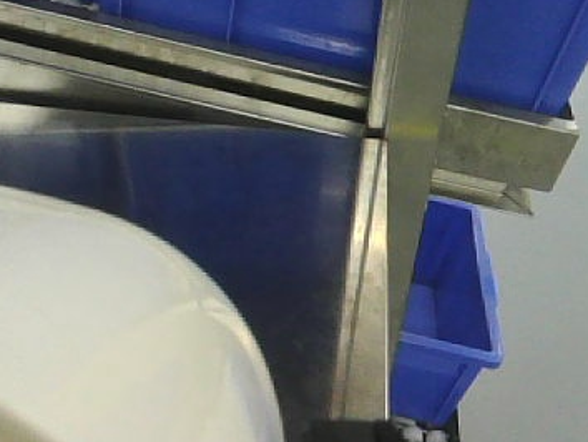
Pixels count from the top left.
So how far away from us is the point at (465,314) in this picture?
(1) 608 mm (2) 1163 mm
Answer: 2
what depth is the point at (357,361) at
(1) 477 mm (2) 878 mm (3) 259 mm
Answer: 1
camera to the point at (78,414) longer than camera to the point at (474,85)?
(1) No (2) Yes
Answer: 1
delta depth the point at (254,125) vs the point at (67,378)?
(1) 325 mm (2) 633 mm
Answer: 2
